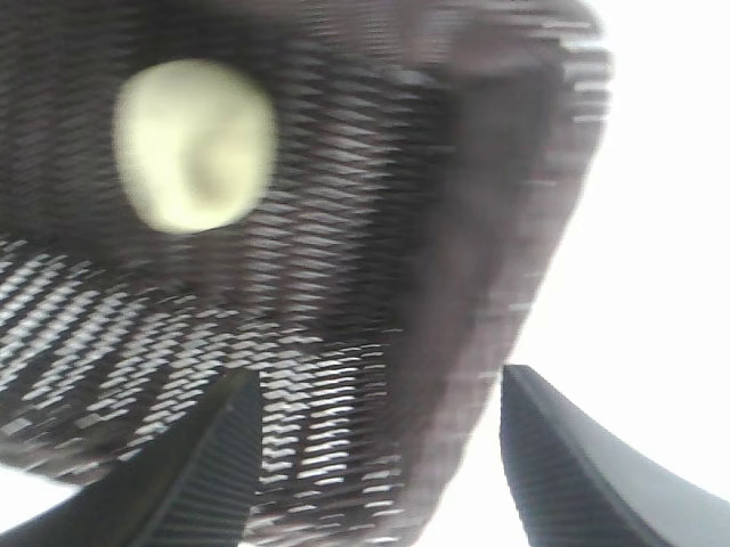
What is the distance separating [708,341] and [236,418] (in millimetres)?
225

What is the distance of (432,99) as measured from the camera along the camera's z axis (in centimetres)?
24.6

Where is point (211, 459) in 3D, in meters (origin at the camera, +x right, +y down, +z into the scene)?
(-0.024, 0.031, 0.091)

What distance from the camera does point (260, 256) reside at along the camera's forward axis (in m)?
0.269

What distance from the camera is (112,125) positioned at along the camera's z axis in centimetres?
25.1

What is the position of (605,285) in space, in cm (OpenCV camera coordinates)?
(10.3, 1.1, 25.8)

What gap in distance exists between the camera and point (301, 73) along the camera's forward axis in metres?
0.254

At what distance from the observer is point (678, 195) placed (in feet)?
0.807

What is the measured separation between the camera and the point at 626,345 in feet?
0.852

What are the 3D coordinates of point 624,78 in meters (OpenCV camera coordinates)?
(0.106, -0.076, 0.246)

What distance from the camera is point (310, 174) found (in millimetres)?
261

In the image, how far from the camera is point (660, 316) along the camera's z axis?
25.5 centimetres

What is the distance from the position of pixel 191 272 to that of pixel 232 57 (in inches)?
3.85

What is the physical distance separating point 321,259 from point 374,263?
2.5cm

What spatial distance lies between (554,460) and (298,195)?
7.55 inches

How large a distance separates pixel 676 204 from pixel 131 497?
240 mm

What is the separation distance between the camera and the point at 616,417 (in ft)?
0.872

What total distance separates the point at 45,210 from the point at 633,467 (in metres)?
0.242
